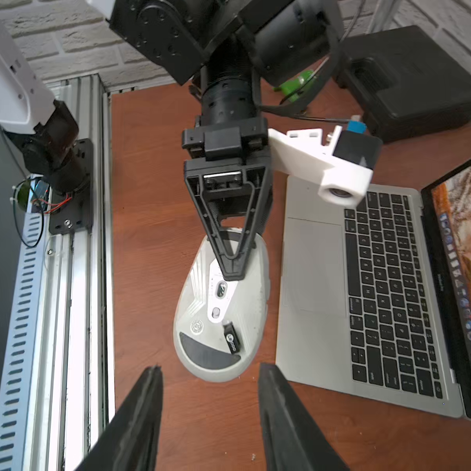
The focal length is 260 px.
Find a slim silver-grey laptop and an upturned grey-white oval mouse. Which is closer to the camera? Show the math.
Slim silver-grey laptop: pixel (390, 285), depth ≈ 36.7 cm
Upturned grey-white oval mouse: pixel (243, 311), depth ≈ 18.4 cm
Depths: 18.4 < 36.7
Closer to the camera: upturned grey-white oval mouse
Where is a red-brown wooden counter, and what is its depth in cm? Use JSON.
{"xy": [159, 205], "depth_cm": 45.7}
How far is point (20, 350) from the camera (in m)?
0.364
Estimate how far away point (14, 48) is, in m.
0.320
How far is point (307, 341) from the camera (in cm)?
34.4
